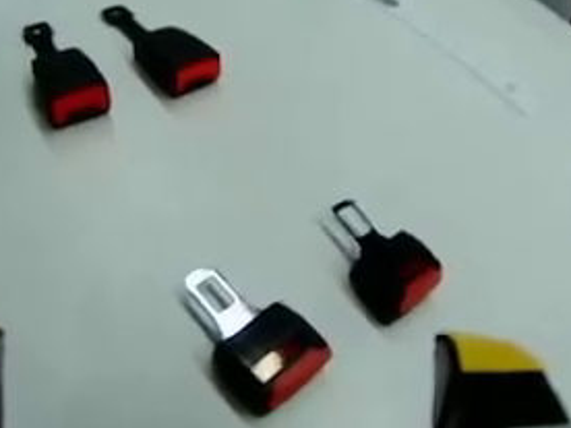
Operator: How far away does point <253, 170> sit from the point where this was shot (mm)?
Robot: 313 millimeters
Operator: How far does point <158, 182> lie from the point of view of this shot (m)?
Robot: 0.284 meters
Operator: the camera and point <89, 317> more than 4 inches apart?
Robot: Yep
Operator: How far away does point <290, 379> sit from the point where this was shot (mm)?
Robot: 208 millimeters
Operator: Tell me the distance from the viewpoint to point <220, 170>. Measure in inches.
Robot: 12.0 inches
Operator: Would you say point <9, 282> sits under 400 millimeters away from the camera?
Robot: Yep
